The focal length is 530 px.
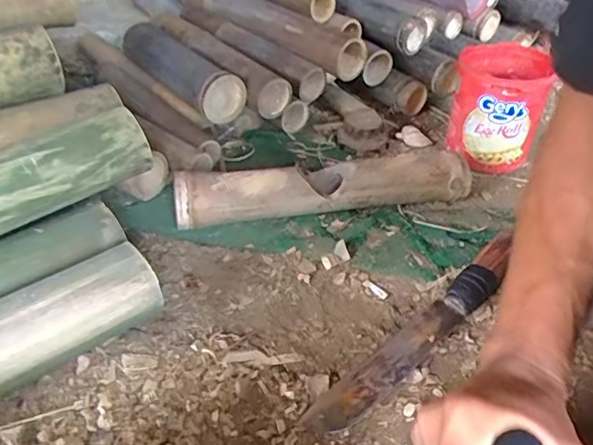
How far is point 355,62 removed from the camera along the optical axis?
2.824 ft

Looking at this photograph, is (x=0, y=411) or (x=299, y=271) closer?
(x=0, y=411)

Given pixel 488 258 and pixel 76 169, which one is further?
pixel 488 258

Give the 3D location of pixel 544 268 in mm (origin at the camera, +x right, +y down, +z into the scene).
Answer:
(160, 30, 343)

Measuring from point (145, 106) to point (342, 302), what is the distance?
43.3cm

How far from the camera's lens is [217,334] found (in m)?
0.542

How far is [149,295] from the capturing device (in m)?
0.510

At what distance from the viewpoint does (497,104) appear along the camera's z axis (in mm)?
768

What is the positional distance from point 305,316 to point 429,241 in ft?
0.639

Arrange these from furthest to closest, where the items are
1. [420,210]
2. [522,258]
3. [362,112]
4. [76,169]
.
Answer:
[362,112] → [420,210] → [76,169] → [522,258]

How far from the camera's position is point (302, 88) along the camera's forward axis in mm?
851

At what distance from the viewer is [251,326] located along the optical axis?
1.835 feet

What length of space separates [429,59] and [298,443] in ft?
2.379

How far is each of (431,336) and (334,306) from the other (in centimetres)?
11.1

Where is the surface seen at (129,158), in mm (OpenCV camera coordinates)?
(-172, -66, 545)

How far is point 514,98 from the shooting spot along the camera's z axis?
0.756 m

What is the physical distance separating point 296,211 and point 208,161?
13.8cm

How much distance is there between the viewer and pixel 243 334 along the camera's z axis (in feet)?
1.795

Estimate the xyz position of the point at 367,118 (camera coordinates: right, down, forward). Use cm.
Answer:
(11.4, -16.6, 85.0)

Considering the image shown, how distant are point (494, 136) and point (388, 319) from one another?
14.69 inches

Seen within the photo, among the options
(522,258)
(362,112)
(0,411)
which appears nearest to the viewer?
(522,258)

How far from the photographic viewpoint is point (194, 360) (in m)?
0.516
